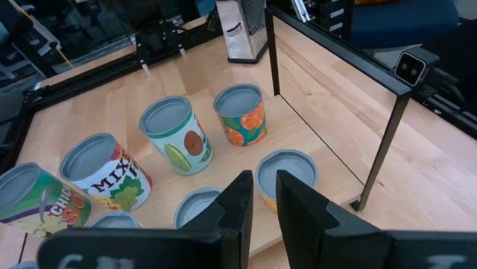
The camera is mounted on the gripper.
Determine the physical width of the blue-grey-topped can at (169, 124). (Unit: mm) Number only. 57
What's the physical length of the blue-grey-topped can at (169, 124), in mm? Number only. 102
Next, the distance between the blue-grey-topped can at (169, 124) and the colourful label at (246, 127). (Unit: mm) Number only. 93
